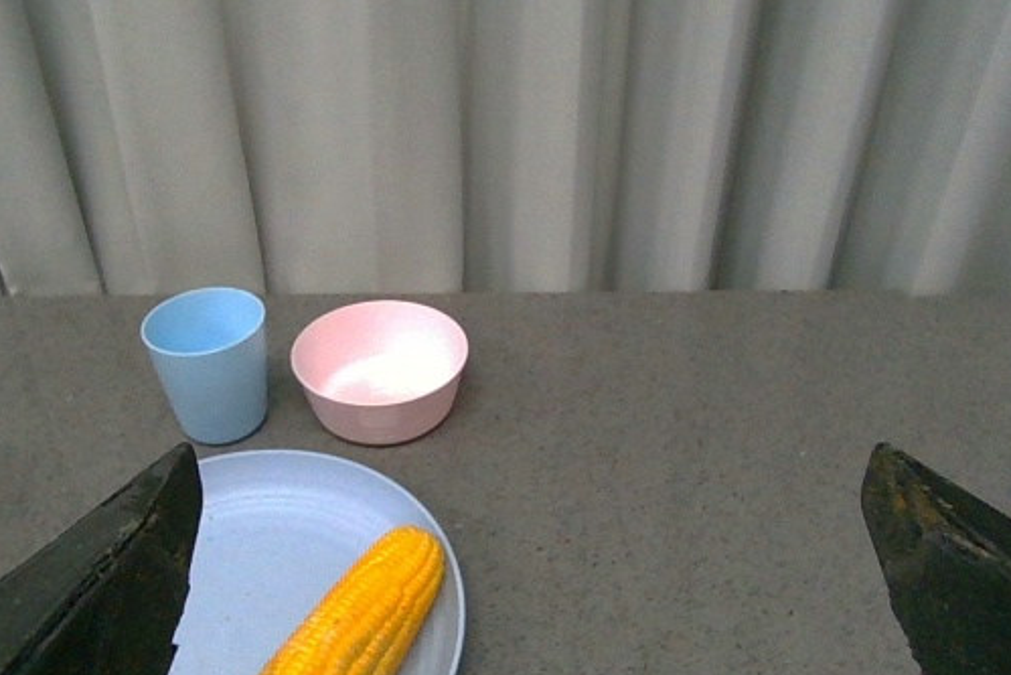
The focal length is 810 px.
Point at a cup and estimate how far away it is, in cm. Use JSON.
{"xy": [203, 365], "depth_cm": 50.0}
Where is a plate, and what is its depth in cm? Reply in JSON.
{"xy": [258, 540], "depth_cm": 45.9}
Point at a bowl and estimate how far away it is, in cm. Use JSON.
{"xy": [379, 367], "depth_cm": 60.7}
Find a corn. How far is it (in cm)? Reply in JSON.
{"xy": [333, 649], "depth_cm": 34.8}
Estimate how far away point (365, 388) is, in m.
0.590
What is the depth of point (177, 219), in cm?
66.3
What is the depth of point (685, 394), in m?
0.579
